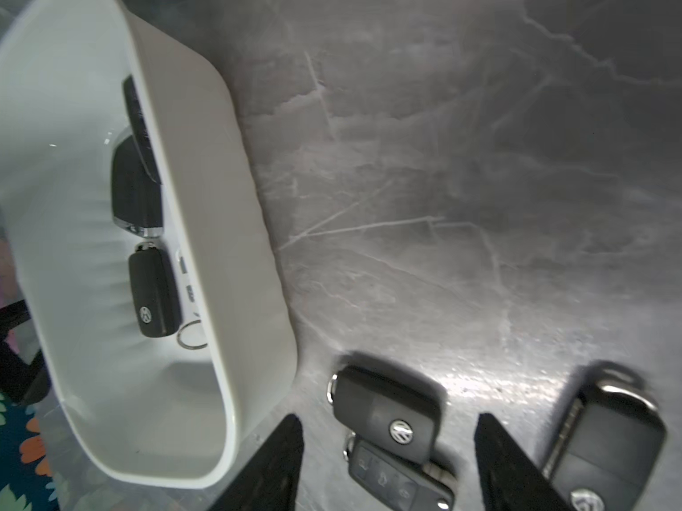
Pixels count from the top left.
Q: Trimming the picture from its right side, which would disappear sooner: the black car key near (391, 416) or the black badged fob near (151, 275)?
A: The black car key
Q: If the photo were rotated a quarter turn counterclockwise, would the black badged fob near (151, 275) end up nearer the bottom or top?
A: Bottom
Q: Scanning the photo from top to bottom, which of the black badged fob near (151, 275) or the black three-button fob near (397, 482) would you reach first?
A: The black badged fob
